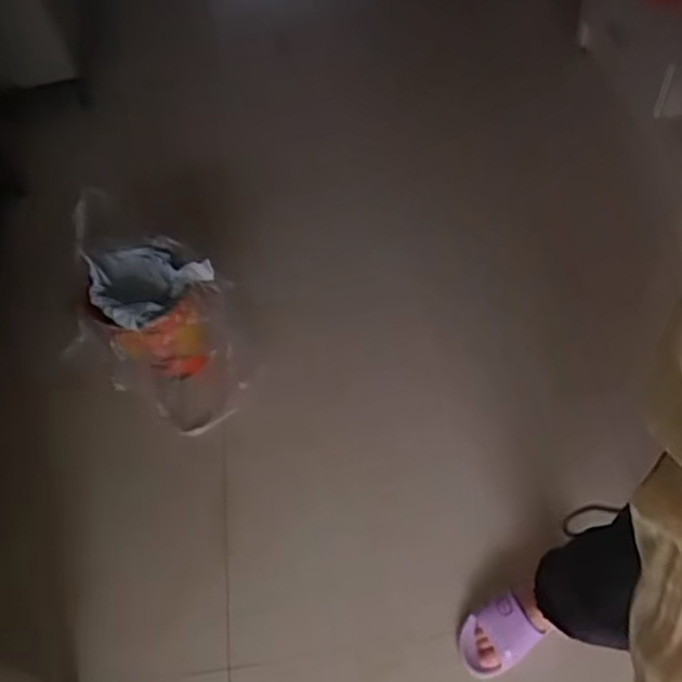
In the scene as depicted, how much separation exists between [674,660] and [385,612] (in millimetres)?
1032

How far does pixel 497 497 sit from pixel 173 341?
1011mm

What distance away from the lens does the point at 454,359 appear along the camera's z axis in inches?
79.83

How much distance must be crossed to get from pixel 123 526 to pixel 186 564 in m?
0.14

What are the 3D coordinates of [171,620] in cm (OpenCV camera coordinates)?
(-30.3, 50.1, 120.8)

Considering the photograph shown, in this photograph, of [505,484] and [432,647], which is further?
[505,484]

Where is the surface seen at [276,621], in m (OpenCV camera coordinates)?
(-0.115, 0.502, 1.206)

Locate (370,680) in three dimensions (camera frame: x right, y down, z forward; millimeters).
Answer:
(50, 575, 1142)

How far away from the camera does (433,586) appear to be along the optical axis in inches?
50.86

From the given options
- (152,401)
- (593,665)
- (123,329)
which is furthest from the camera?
(152,401)

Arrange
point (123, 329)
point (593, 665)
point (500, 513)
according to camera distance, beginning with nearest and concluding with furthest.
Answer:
1. point (593, 665)
2. point (123, 329)
3. point (500, 513)

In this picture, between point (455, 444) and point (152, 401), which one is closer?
point (152, 401)

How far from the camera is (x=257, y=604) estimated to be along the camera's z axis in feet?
4.13

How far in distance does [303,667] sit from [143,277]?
32.52 inches

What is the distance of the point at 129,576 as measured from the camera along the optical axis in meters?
1.25

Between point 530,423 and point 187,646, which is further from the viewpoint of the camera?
point 530,423

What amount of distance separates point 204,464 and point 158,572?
23.2cm

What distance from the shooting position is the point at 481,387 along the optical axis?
200.8 centimetres

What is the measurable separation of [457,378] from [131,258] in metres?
1.02

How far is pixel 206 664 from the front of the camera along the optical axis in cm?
115.7

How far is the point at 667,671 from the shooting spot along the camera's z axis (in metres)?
0.27

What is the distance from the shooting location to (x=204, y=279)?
4.547ft

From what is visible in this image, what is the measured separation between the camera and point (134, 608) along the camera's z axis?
3.986ft
